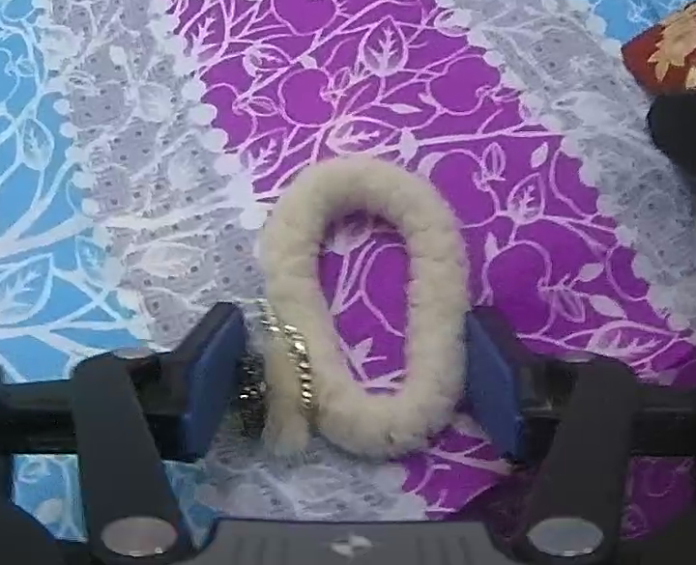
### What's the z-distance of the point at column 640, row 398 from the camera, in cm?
roughly 9 centimeters

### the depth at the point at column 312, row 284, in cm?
roughly 17 centimeters

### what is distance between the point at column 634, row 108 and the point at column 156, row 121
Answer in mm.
roughly 136 millimeters

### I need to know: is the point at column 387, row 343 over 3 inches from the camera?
yes

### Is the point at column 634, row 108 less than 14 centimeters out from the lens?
no

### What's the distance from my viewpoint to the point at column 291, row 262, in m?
roughly 0.17 meters

